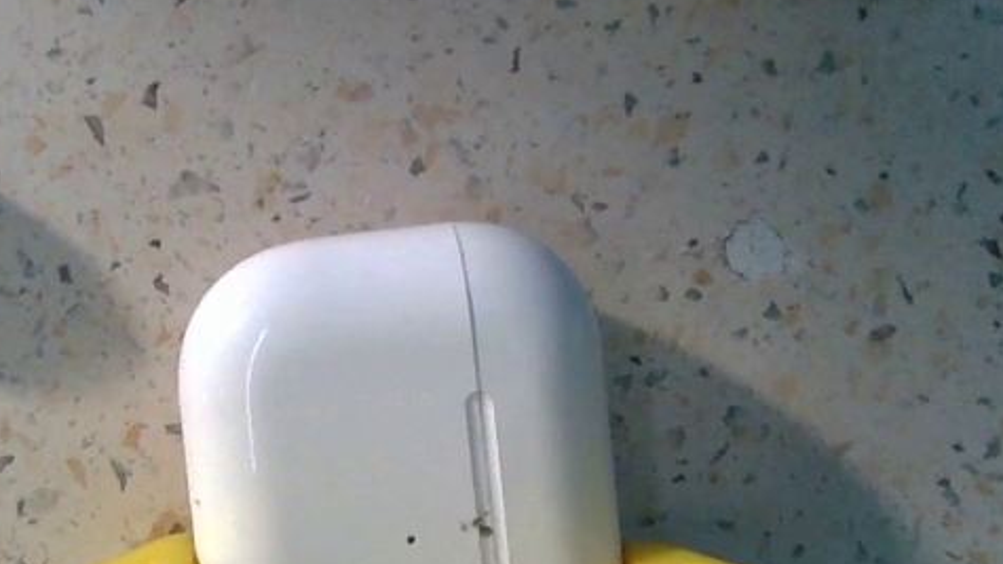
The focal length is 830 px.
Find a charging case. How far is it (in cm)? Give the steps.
Pixel: (393, 402)
Opposite edges: (195, 531), (613, 488)
Size in pixels = sqrt((613 - 195)**2 + (531 - 488)**2) = 420 px
Real size ~ 4.2 cm
Depth = focal length * real size / size in pixels = 830 * 4.2 / 420 = 8.3 cm
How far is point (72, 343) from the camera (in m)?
0.097
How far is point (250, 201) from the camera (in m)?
0.099
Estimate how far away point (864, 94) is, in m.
0.105
